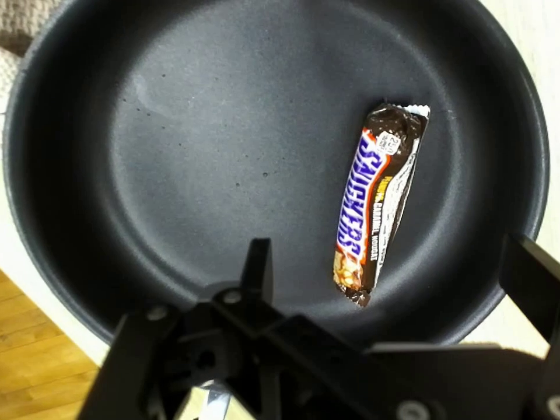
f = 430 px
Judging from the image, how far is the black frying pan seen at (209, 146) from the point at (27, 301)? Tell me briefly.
~53.0 inches
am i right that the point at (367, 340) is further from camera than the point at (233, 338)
Yes.
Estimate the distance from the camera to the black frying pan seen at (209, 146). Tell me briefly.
Somewhere near 10.6 inches.
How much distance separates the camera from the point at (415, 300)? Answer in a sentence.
That's 11.8 inches.
